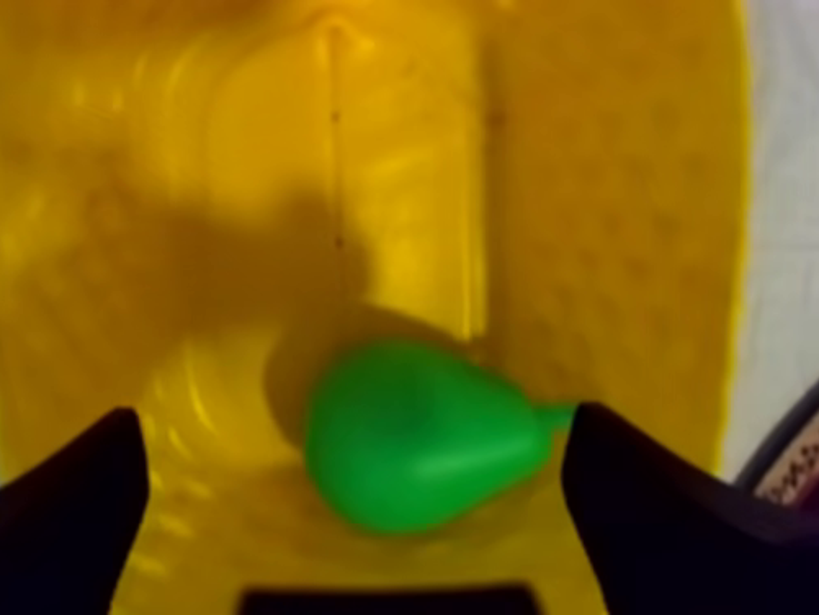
From the point of view of a person staring straight into this camera, is the yellow basket @ [617, 246] toward their left or right?
left

If the yellow basket @ [617, 246] were shoved to the right across the picture, would it head toward the middle or the edge?
the edge

